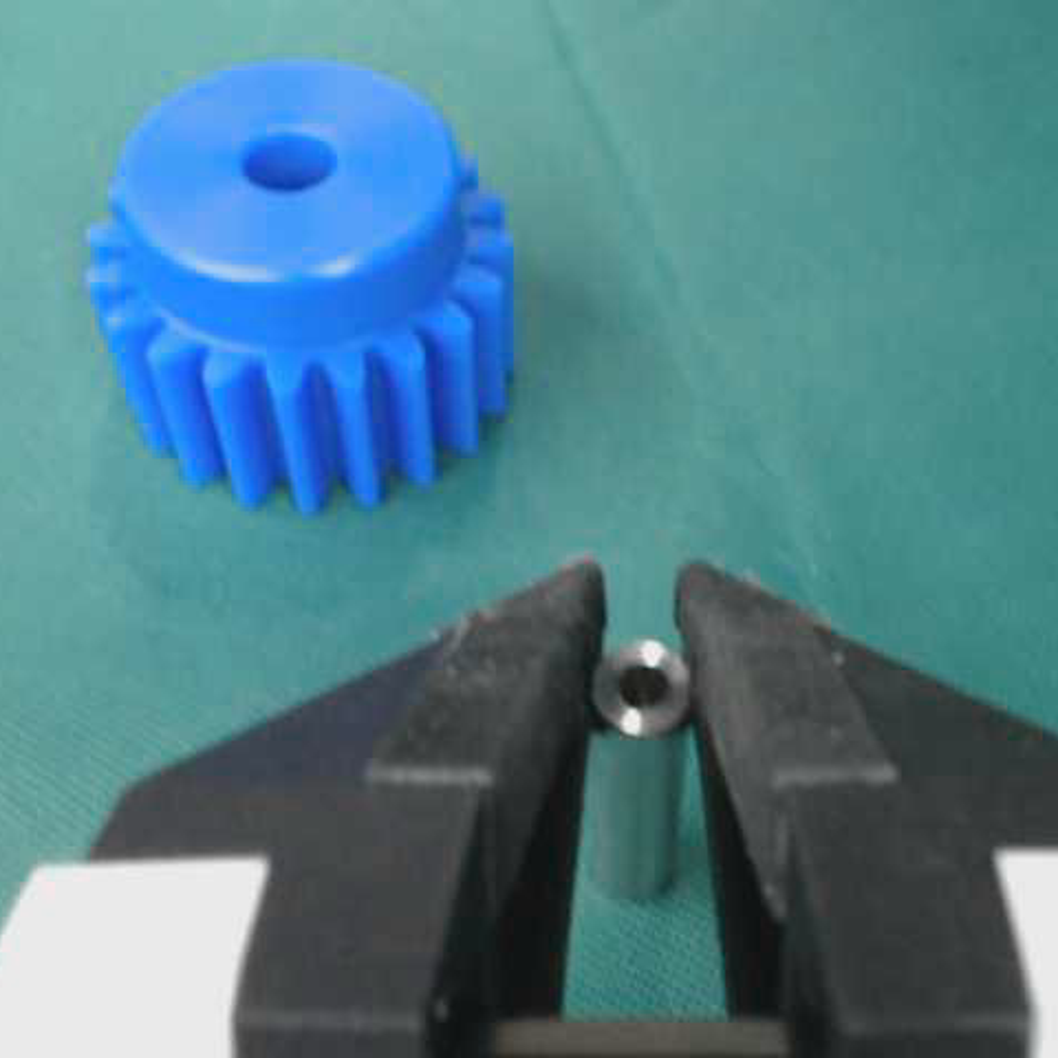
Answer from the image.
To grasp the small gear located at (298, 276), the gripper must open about 6 centimeters.
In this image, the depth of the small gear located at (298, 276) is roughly 20 centimeters.
